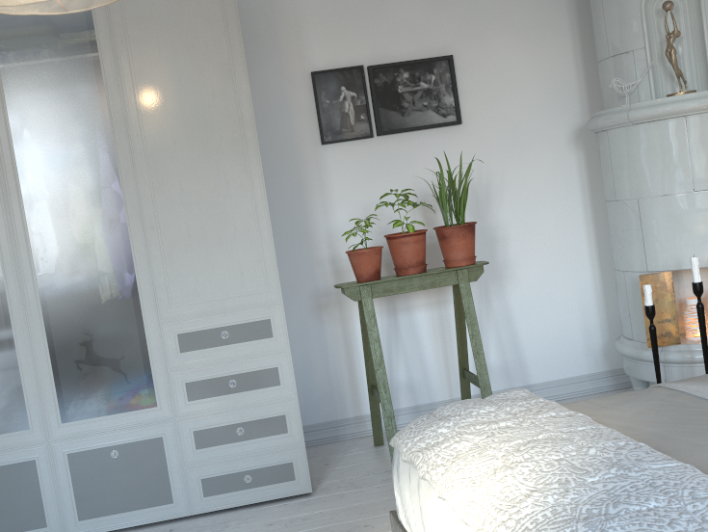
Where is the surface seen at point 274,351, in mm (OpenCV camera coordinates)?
(-310, 330, 3301)

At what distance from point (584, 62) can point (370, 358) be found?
181 centimetres

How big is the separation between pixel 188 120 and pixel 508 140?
1688 millimetres

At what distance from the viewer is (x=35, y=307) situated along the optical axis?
3.15 m

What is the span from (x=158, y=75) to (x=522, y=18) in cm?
190

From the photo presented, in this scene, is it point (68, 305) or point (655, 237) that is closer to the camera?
point (655, 237)

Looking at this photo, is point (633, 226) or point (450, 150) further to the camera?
point (450, 150)

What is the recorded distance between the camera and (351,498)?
326 centimetres

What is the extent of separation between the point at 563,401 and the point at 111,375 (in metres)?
2.93

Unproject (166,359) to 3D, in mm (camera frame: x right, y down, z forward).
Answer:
(-716, 358, 3234)

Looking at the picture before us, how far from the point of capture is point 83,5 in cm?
172

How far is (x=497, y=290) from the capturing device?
4213 millimetres

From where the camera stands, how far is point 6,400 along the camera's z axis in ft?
17.8

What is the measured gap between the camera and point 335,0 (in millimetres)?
4009

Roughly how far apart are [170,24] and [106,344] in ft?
9.76

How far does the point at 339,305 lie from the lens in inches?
161

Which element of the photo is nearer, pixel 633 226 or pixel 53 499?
pixel 53 499

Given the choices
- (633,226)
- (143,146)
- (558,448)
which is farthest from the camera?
(633,226)

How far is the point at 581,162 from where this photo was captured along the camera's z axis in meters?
4.25

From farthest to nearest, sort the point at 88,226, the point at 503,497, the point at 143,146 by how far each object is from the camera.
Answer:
the point at 88,226
the point at 143,146
the point at 503,497

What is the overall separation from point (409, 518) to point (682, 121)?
2.35m

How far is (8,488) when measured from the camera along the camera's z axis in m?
3.17

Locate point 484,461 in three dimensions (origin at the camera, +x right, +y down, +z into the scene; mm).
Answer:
(250, 375, 1656)
